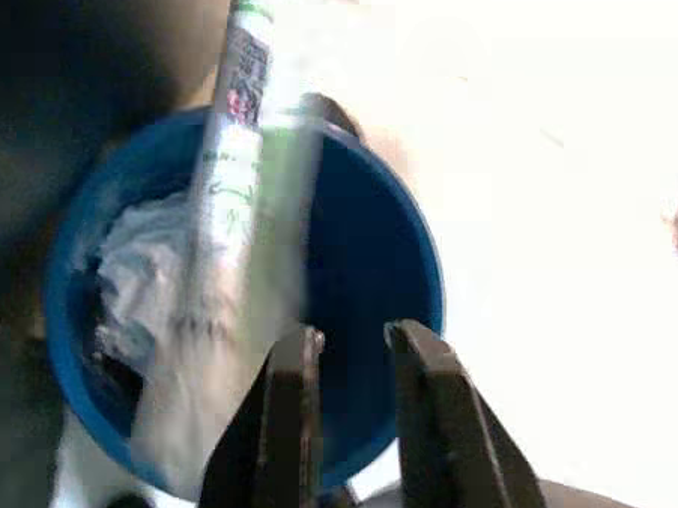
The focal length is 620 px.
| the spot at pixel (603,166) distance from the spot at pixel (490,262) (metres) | 0.27 |
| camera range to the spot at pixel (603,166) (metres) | 0.94 |
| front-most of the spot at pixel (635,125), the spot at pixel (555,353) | spot at pixel (555,353) |
